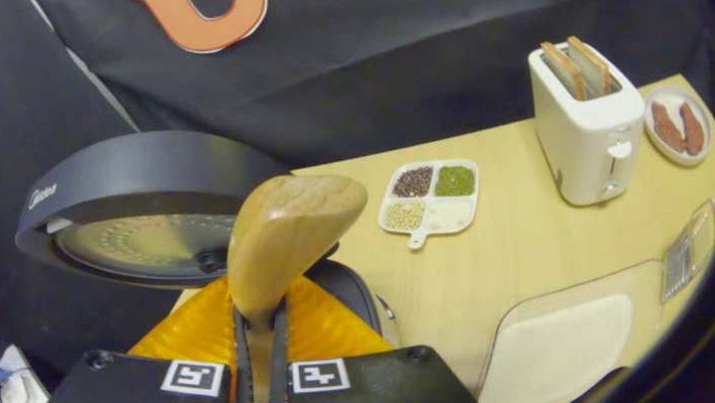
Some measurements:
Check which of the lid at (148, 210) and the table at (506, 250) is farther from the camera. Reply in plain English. The table is more distant.
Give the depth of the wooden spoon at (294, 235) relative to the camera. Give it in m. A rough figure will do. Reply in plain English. About 0.09 m from the camera.
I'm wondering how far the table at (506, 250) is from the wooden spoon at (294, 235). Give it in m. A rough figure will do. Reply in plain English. I'd say 0.45 m.
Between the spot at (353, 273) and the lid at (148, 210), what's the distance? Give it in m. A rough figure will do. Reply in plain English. It's about 0.21 m.
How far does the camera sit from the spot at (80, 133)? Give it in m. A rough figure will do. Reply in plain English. Estimated at 0.60 m.
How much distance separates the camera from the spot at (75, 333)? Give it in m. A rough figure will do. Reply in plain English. Its depth is about 0.76 m.
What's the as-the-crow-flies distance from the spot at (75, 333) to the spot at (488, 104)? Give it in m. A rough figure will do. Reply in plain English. I get 1.51 m.
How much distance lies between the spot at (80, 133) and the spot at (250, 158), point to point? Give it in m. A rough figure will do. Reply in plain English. Roughly 0.81 m.
